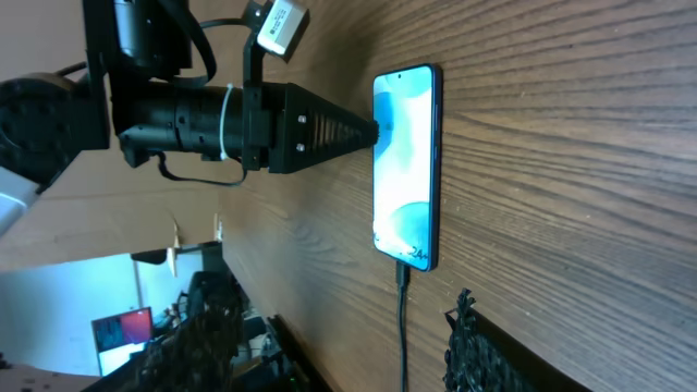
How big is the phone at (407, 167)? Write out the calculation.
Actual span: about 15.5 cm
Opposite edges: (407, 69), (407, 264)
Span in pixels = 264 - 69 = 195 px
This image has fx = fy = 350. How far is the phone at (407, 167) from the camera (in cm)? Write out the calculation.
Distance from the camera = focal length * actual span / span in pixels = 350 * 15.5 / 195 = 27.8 cm
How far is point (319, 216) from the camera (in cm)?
43.8
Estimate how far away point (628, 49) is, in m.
0.160
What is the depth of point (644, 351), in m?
0.168
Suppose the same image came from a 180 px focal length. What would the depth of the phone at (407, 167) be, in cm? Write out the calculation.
Distance from the camera = focal length * actual span / span in pixels = 180 * 15.5 / 195 = 14.3 cm
